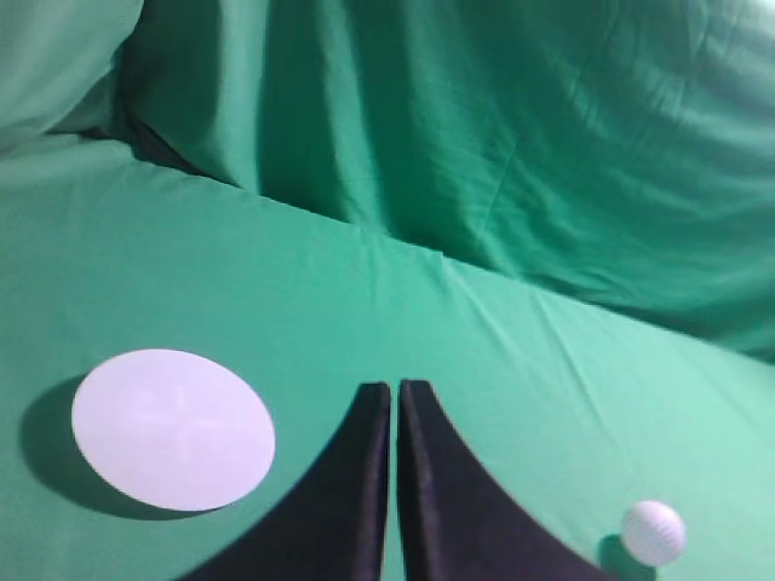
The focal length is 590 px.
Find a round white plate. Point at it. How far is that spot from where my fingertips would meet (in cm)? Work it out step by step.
Where the fingertips would meet: at (398, 426), depth ≈ 12.0 cm
Round white plate: at (167, 424), depth ≈ 34.8 cm
Forward = object depth - fingertip depth = 34.8 - 12.0 = 22.8 cm
Right of the fingertips ≈ -13.0 cm
Down from the fingertips ≈ 5.8 cm
Straight-line distance = √(forward² + right² + down²) = √(22.8² + (-13.0)² + 5.8²) = 26.9 cm
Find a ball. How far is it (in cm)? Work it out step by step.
Position in the image: (652, 527)
Edges: (623, 533), (685, 533)
Span in pixels = 685 - 623 = 62 px
Physical span ≈ 4.0 cm
Distance = focal length · physical span / span in pixels = 590 · 4.0 / 62 = 38.1 cm
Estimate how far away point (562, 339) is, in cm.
68.3
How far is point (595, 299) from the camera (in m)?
0.843
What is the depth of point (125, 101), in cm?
67.7
